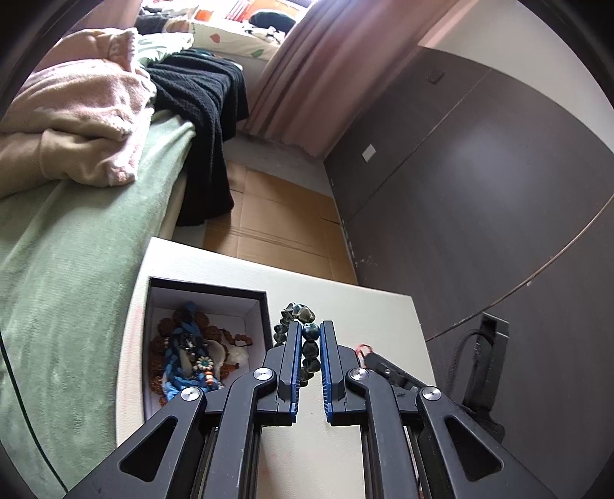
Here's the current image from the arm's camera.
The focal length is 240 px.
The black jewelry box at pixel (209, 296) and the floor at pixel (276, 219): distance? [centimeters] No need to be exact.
88
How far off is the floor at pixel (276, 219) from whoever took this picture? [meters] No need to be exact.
1.03
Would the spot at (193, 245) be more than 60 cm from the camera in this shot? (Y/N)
Y
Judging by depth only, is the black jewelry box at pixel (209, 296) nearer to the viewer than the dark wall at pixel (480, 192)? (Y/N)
Y
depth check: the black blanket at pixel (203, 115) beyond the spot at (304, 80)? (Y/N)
N
